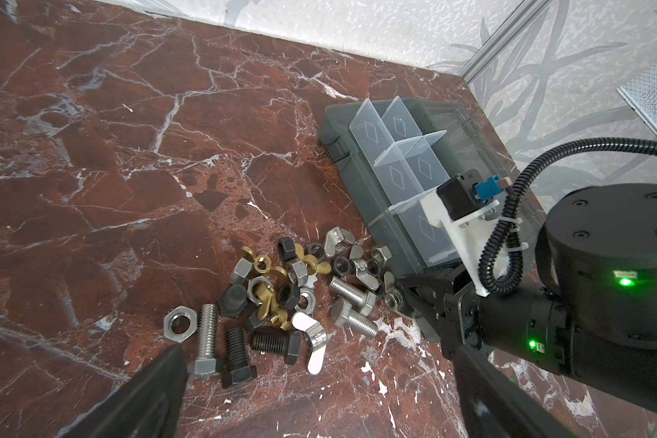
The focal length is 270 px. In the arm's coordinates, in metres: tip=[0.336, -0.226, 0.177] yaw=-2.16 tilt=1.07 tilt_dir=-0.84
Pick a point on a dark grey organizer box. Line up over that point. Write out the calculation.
Dark grey organizer box: at (339, 137)
Where the gripper would land: (246, 373)
Offset right in the image ≈ 0.076 m
Offset up in the image ≈ 0.237 m
Image right, in the arm's axes = (cos(yaw), sin(yaw)) = (cos(-2.16), sin(-2.16)) = (-0.556, -0.831)
Image up, in the arm's axes = (-sin(yaw), cos(yaw)) = (0.831, -0.556)
Move = offset right · image right + offset up · image up = 0.076 · (-0.556, -0.831) + 0.237 · (0.831, -0.556) = (0.155, -0.195) m
Target = tip + move = (0.336, -0.226) + (0.155, -0.195) = (0.491, -0.421) m
Distance to move = √(0.155² + (-0.195)²) = 0.249 m
Lined up already (within 0.02 m)? 0.249 ≥ 0.02, so no
